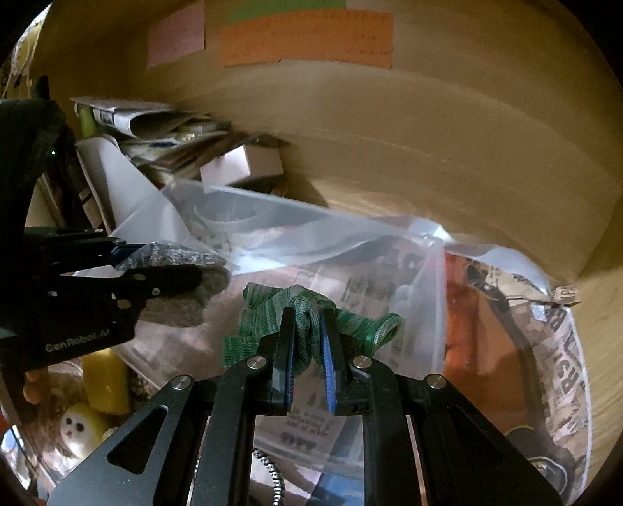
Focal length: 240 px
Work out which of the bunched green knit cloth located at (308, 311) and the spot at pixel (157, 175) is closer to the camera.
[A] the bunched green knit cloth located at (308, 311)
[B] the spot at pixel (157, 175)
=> [A] the bunched green knit cloth located at (308, 311)
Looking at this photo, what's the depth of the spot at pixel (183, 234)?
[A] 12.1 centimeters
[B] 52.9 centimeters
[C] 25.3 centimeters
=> [C] 25.3 centimeters
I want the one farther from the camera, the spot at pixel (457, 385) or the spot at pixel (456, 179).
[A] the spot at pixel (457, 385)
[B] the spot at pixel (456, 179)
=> [B] the spot at pixel (456, 179)
